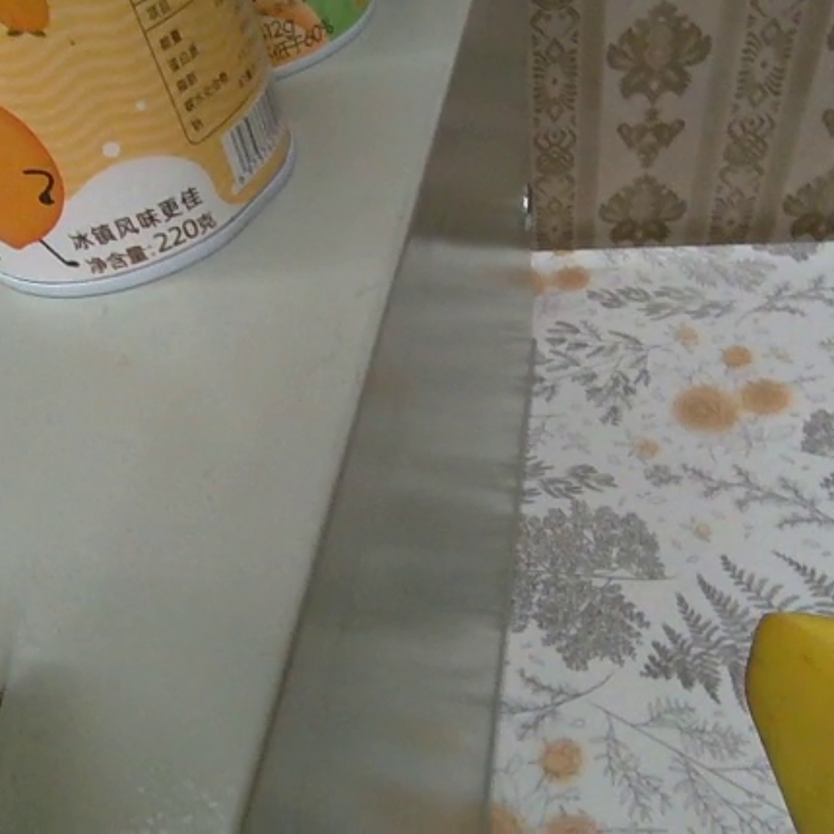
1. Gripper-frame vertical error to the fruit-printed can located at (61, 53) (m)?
You'd move 0.067 m up.
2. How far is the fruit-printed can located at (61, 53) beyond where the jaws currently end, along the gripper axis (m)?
Roughly 0.055 m.
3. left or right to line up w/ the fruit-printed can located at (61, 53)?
That's left.
